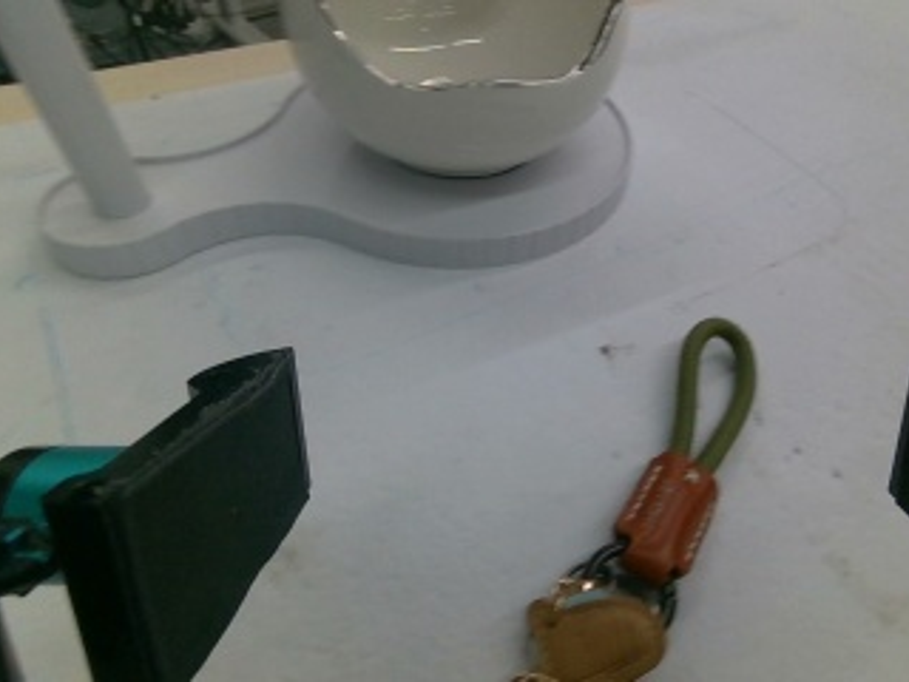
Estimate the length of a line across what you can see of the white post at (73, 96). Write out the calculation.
Physical size ≈ 2.1 cm
Edges: (40, 116), (95, 85)
Apparent size = √((95 − 40)² + (116 − 85)²) = 63 px
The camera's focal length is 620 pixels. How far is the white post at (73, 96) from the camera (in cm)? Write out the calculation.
Depth = focal length × physical size / apparent size = 620 × 2.1 / 63 = 20.7 cm
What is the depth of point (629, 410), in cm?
21.6
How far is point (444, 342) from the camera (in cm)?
22.9
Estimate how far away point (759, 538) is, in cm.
19.0
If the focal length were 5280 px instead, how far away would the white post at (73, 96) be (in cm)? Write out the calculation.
Depth = focal length × physical size / apparent size = 5280 × 2.1 / 63 = 176.0 cm
